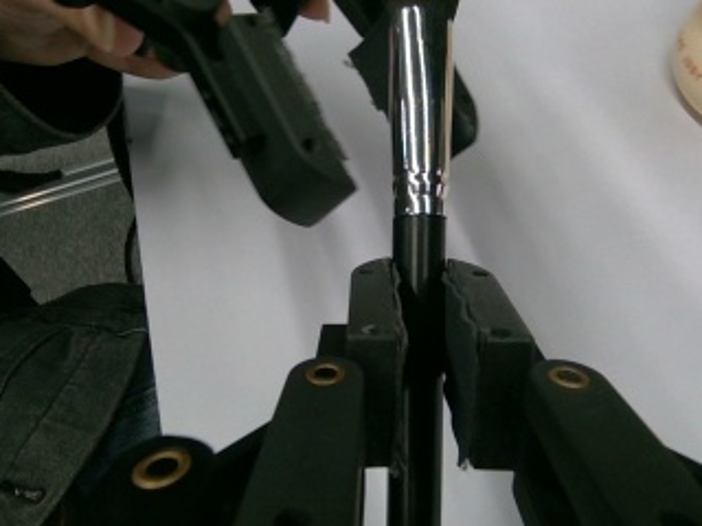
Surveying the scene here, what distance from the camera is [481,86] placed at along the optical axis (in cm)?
24.2

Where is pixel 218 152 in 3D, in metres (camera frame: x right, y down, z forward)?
(-0.067, -0.056, 0.245)

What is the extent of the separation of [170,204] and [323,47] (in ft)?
0.415

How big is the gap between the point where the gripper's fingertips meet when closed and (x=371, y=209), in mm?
106

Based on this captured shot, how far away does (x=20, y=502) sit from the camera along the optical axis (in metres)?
0.231

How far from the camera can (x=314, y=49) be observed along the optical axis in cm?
27.4

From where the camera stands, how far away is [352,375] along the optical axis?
0.067 m

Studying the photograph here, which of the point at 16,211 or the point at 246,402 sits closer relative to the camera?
the point at 246,402

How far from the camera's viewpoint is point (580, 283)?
0.182 m

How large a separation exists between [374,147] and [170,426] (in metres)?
0.150

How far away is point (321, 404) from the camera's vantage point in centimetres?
6.1

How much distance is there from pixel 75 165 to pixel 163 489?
1236 mm

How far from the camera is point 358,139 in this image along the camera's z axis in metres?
0.236

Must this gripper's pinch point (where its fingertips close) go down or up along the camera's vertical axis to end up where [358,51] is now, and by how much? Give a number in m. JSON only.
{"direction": "up", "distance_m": 0.065}

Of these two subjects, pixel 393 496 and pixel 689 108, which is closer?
pixel 393 496

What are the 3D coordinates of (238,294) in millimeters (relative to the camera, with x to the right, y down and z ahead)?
(-47, 13, 203)

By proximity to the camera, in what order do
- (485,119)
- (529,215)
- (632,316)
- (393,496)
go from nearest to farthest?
(393,496), (632,316), (529,215), (485,119)

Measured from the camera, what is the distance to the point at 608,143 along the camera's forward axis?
0.699 ft

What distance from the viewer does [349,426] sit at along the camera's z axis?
0.188 ft

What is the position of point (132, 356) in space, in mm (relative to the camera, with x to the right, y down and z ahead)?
(-125, 54, 279)

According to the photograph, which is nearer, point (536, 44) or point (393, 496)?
point (393, 496)

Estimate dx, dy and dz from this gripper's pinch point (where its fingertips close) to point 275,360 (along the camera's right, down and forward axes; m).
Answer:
(-0.043, 0.031, 0.074)

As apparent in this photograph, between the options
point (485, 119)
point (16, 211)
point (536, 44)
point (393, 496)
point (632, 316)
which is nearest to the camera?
point (393, 496)

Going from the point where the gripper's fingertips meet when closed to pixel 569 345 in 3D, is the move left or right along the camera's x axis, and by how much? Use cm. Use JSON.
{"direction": "right", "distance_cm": 6.7}

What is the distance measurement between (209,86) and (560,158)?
0.172m

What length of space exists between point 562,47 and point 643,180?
0.094 metres

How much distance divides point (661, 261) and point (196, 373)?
0.615ft
